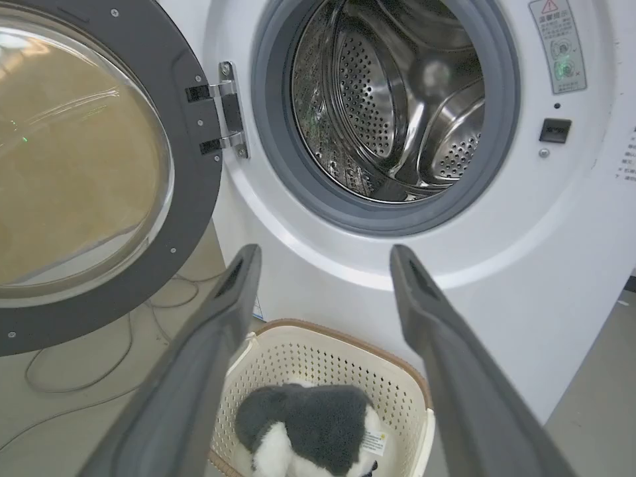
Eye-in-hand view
The depth of point (311, 403) is 45.8 centimeters.
Seen from the camera, point (354, 405) lies at a depth of 44.7 centimeters.
From the look of it, point (489, 379) is 6.6 centimeters from the camera.
